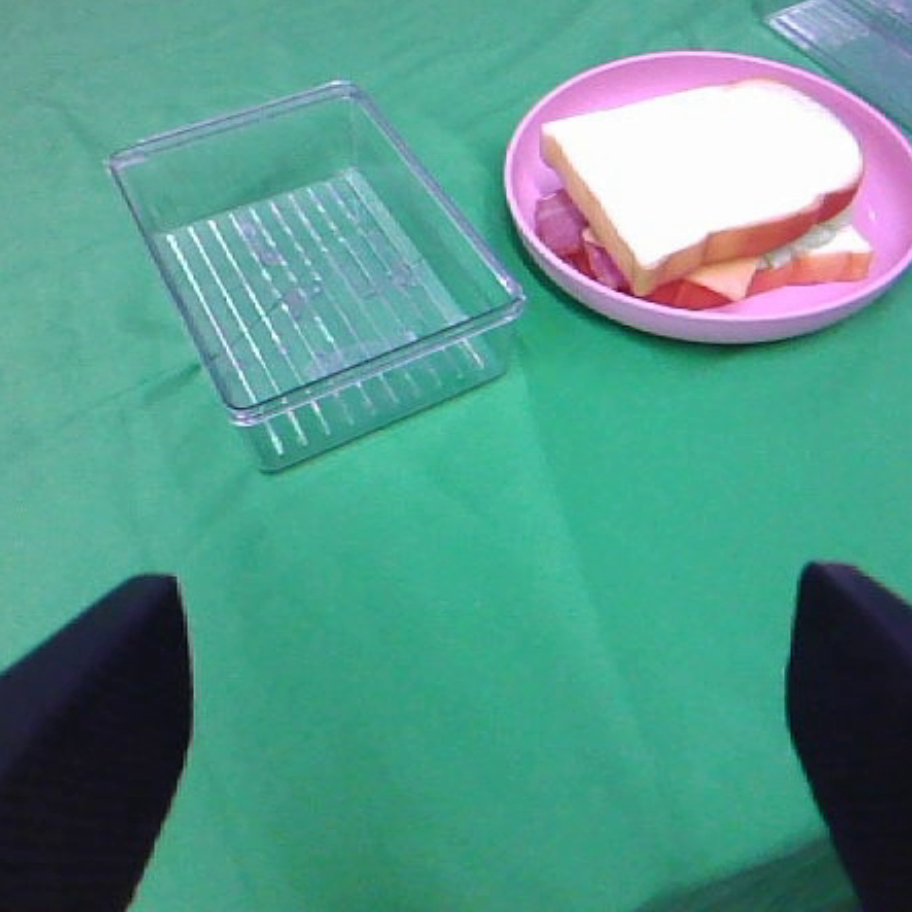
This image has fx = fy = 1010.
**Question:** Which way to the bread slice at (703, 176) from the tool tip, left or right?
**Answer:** right

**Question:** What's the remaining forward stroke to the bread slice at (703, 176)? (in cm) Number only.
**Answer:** 39.2

